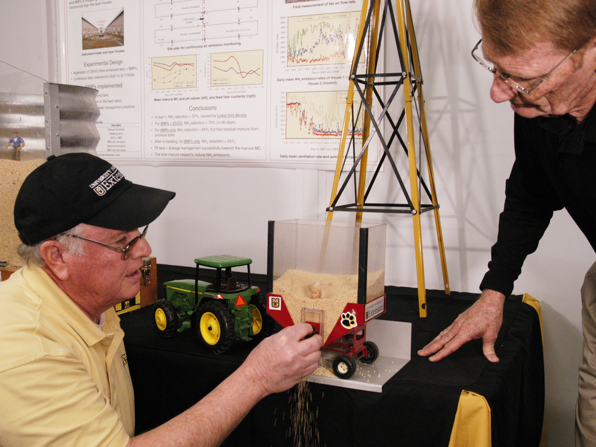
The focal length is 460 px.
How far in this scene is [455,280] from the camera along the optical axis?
1974 mm

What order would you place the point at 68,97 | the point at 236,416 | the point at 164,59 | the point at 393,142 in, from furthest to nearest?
1. the point at 164,59
2. the point at 393,142
3. the point at 68,97
4. the point at 236,416

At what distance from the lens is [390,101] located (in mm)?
1490

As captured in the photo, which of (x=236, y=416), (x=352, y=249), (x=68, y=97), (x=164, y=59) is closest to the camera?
(x=236, y=416)

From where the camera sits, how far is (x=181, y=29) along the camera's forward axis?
7.65 ft

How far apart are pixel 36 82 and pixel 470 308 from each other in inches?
64.2

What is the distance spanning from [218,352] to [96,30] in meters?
2.07

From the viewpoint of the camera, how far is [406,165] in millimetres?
1998

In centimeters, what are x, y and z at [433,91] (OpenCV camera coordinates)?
(57, -55, 193)

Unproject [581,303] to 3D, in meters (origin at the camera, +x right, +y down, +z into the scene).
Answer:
(1.00, 0.28, 1.62)

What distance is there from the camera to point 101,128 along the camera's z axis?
2.55 metres

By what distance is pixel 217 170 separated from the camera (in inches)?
91.6

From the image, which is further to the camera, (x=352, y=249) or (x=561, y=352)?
(x=561, y=352)

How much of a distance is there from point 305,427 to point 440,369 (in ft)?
1.19

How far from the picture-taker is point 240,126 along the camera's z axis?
224cm

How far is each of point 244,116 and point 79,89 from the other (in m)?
0.76

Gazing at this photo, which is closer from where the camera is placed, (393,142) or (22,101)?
(22,101)

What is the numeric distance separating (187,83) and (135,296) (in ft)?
3.87

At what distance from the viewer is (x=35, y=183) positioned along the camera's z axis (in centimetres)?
90

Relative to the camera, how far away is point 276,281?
1.23 m

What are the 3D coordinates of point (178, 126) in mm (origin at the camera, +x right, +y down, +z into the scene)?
(-610, -491, 2371)

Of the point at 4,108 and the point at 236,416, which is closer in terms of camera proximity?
the point at 236,416

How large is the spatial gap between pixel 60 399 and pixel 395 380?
70 cm
